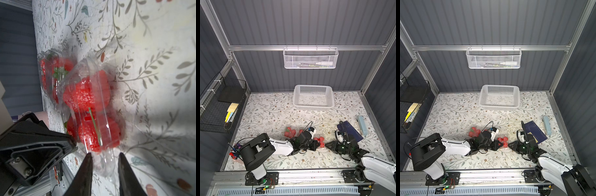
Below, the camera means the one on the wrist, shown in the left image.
(1) What move in the plane perpendicular to the gripper's axis makes the tool tip face the strawberries at pixel x=86, y=97 head-on? Measure in cm. Format: JSON Use signs: + is right and down.
Solution: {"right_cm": -1.9, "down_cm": -4.0}
(2) How much more forward travel do the fingers need to be level with the strawberries at pixel x=86, y=97? Measure in cm. Format: JSON
Solution: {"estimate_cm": 3.1}
